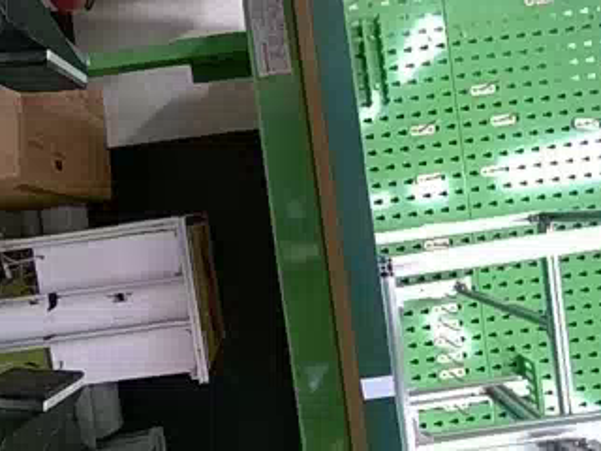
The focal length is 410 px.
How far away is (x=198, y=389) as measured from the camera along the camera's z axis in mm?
1241

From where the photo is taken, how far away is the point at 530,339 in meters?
1.291

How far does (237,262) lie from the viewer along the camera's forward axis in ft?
4.107

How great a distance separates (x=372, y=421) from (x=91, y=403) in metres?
1.036

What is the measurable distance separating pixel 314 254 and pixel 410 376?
939mm

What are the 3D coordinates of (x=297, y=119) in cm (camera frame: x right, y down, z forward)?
(-0.4, -12.8, 49.1)

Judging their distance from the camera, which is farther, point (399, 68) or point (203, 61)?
point (399, 68)

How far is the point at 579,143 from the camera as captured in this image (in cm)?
130.0

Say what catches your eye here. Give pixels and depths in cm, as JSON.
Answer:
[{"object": "cardboard box", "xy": [55, 141], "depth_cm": 82.7}]

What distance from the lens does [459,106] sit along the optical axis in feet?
4.184

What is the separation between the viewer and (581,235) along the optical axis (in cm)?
41.5

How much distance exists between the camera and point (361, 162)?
0.365 metres

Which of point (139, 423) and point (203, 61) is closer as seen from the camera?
point (203, 61)

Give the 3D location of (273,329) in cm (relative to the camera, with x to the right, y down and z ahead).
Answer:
(-8.7, 32.5, 125.9)

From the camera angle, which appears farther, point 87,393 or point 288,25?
point 87,393

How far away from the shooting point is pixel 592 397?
1306mm

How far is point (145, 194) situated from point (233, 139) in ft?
1.059

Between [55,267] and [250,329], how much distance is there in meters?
0.603
